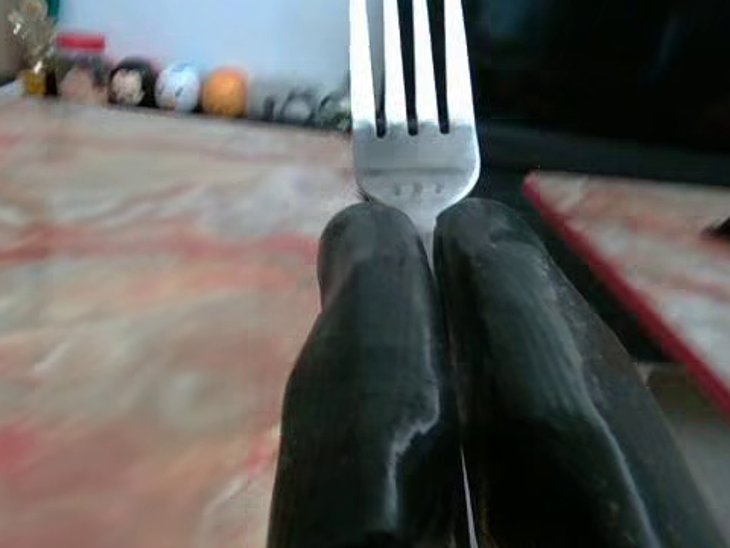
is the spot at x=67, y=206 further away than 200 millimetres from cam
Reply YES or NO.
YES
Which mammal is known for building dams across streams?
The beaver.
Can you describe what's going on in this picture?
Two black gripper fingers are in front of a metal fork with its tines pointing away from the camera. Behind them is a blurry surface with a red, white and grey marbled pattern, and a row of small objects, including an orange ball-like one, sits along its far edge. The upper right of the view is mostly dark.
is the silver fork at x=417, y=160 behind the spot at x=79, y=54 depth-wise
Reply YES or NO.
NO
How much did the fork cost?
The photo can't tell me what the fork cost.
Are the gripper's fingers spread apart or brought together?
Brought together, nearly closed.
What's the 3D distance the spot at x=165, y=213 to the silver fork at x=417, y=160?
about 432 millimetres
